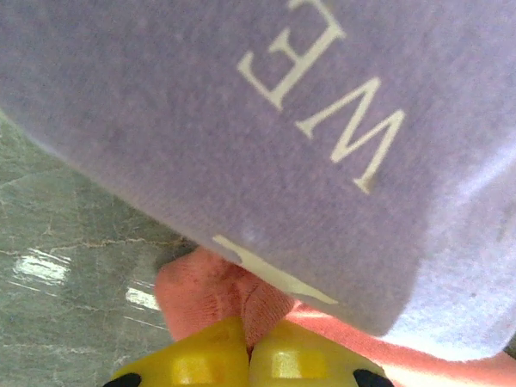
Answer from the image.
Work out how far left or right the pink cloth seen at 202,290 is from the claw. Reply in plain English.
For the pink cloth seen at 202,290: 1.7 centimetres to the left.
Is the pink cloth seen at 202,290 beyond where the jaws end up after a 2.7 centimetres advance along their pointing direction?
No
